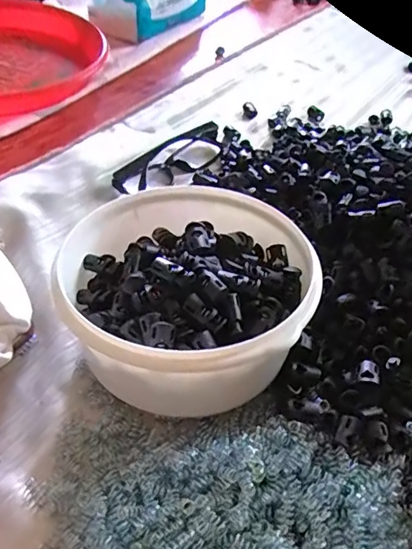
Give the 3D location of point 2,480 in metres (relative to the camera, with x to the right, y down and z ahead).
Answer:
(-0.119, 0.121, 0.293)

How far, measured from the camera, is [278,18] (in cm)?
80.5

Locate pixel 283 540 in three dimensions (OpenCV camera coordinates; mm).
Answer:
(40, 138, 256)

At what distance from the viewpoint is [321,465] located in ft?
0.911

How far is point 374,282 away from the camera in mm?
336

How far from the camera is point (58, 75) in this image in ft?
2.020

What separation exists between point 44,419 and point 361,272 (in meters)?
0.231

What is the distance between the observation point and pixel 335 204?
37.9cm

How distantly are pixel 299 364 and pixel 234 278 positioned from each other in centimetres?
6.9

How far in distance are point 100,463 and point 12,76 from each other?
1.556 ft

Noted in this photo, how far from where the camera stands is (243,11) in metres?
0.812

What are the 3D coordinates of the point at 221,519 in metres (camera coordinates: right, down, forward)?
(0.008, 0.129, 0.261)

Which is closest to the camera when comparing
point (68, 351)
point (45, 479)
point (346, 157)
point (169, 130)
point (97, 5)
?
point (45, 479)

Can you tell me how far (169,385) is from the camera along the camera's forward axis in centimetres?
27.3

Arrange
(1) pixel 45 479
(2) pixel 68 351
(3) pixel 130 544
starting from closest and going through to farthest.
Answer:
(3) pixel 130 544
(1) pixel 45 479
(2) pixel 68 351

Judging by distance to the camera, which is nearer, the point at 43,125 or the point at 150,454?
the point at 150,454

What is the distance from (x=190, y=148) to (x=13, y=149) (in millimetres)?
182

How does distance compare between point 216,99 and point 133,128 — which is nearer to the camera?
point 133,128

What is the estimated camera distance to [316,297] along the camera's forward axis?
0.961 feet

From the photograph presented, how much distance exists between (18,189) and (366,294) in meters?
0.314

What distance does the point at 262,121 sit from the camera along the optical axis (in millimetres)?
585

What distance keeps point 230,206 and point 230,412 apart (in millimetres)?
149

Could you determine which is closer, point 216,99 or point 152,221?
point 152,221
